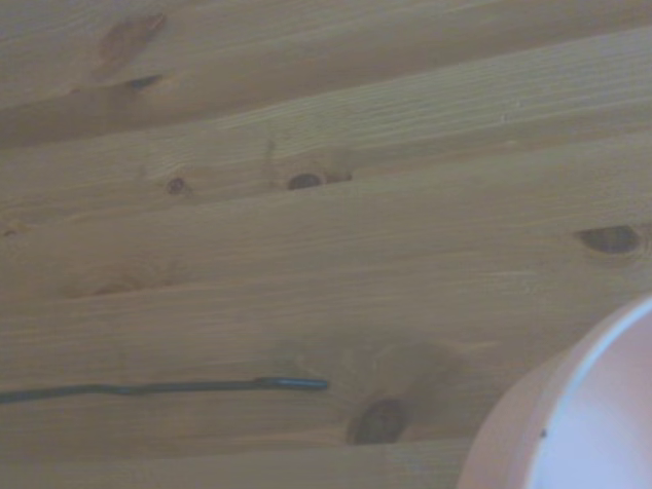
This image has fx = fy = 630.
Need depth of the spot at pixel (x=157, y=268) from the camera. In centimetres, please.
about 34.6 cm

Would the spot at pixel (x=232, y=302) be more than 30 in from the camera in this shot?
no

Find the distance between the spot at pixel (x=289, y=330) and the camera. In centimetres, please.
about 31.6 cm

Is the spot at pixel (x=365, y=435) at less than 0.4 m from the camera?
yes

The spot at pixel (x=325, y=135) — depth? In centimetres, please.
about 34.3 cm

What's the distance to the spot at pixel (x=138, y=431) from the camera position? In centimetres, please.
about 32.1 cm

